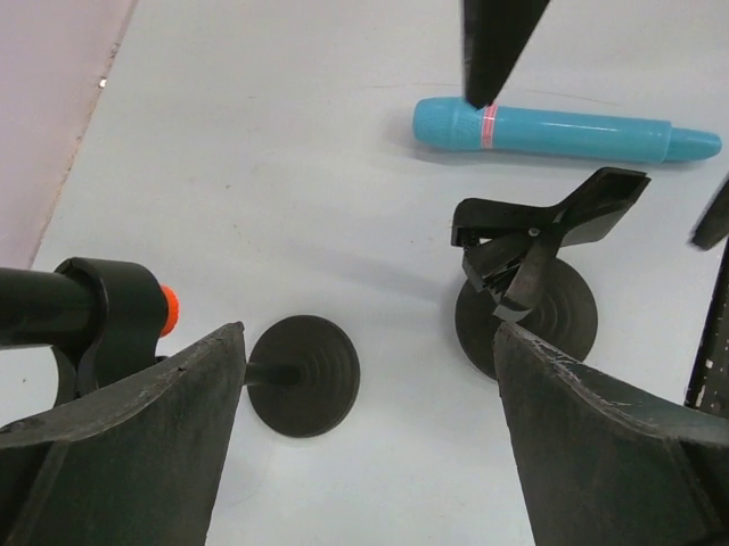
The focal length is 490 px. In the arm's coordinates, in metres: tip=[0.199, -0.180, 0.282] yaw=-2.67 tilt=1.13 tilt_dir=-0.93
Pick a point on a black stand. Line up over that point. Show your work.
Black stand: at (525, 289)
Where the gripper would land: (488, 369)
Error right in the image: about 0.044 m
Error up in the image: about 0.020 m
Image right, in the arm's axes = (cos(yaw), sin(yaw)) = (cos(-2.67), sin(-2.67)) = (-0.891, -0.454)
Image up, in the arm's axes = (-sin(yaw), cos(yaw)) = (0.454, -0.891)
Move = error right * image right + error up * image up = 0.044 * (-0.891, -0.454) + 0.020 * (0.454, -0.891) = (-0.030, -0.038) m
Target = tip + move = (0.199, -0.180) + (-0.030, -0.038) = (0.169, -0.218) m
Length of the move = sqrt((-0.030)^2 + (-0.038)^2) = 0.048 m
Lined up before the move (within 0.02 m)? 0.048 >= 0.02, so no
